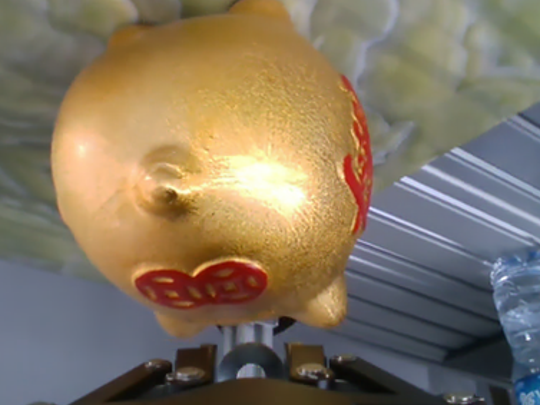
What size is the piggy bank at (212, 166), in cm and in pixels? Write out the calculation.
Real size ≈ 12.4 cm
Edge pixels: (53, 177), (370, 157)
Size in pixels = √((370 - 53)² + (177 - 157)²) = 318 px
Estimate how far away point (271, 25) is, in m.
0.249
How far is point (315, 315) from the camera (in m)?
0.283
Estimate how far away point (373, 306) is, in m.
0.584
